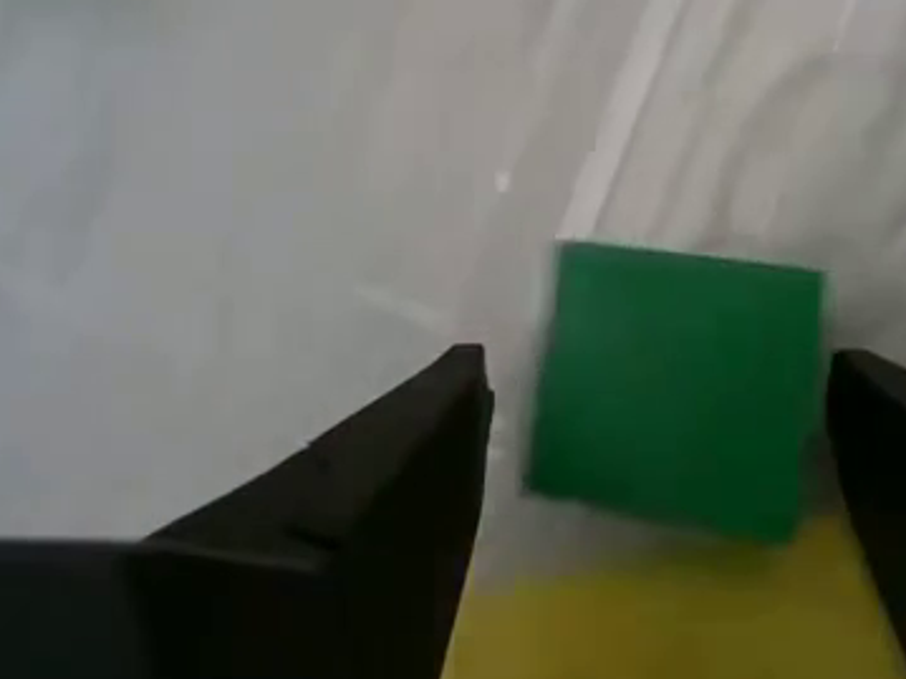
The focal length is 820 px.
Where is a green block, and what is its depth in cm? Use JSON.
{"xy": [682, 379], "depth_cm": 8.9}
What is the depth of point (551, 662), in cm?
11.9
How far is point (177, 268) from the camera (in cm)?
13.9
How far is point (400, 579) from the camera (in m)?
0.07
